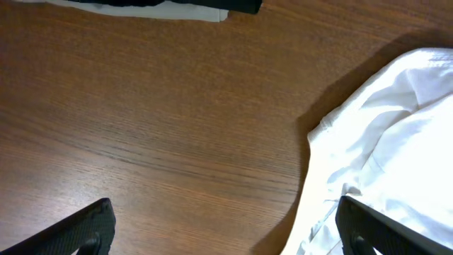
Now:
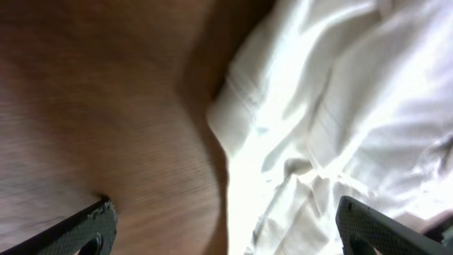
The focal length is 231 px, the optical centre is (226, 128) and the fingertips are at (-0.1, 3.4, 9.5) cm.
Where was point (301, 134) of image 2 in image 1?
[357, 169]
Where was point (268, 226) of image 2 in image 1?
[322, 231]
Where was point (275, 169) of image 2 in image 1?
[335, 184]
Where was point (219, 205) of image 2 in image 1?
[296, 194]
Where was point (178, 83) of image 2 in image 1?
[297, 120]
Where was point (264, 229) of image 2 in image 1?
[318, 231]
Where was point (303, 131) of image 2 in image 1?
[358, 168]
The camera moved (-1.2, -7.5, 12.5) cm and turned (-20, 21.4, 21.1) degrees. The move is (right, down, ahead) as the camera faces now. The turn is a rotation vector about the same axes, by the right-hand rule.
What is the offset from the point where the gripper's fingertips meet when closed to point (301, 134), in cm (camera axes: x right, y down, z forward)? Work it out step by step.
In image 1: (357, 169)
Lens distortion: small
With the camera's turn undone = (357, 169) rotated by (20, -21.4, -21.1) degrees = (253, 58)
Shift in y = 58 − 134 = -76 px
Pixels from centre = 58 − 128 = -70 px
Depth = (focal length × move down − pixels from centre × move ahead) / shift = (231 × (-7.5) − (-70) × 12.5) / (-76) = (-1732.5 − (-875)) / (-76) = -857.5 / (-76) = 11.3 cm
Right of the camera = (x − centre x) × depth / focal length = (301 − 226) × 11.3 / 231 = 3.7 cm
Down from the camera = (y − centre y) × depth / focal length = (134 − 128) × 11.3 / 231 = 0.3 cm
Offset = (right, down, depth) − fingertips = (3.7, 0.3, 11.3) − (-0.1, 3.4, 9.5) = (3.8, -3.1, 1.8) cm
Would the fingertips close on that exact spot? no
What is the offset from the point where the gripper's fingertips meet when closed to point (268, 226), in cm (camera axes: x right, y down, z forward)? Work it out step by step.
In image 1: (322, 231)
Lens distortion: small
With the camera's turn undone = (322, 231) rotated by (20, -21.4, -21.1) degrees = (241, 120)
Shift in y = 120 − 226 = -106 px
Pixels from centre = 120 − 128 = -8 px
Depth = (focal length × move down − pixels from centre × move ahead) / shift = (231 × (-7.5) − (-8) × 12.5) / (-106) = (-1732.5 − (-100)) / (-106) = -1632.5 / (-106) = 15.4 cm
Right of the camera = (x − centre x) × depth / focal length = (268 − 226) × 15.4 / 231 = 2.8 cm
Down from the camera = (y − centre y) × depth / focal length = (226 − 128) × 15.4 / 231 = 6.5 cm
Offset = (right, down, depth) − fingertips = (2.8, 6.5, 15.4) − (-0.1, 3.4, 9.5) = (2.9, 3.1, 5.9) cm
Would the fingertips close on that exact spot? no
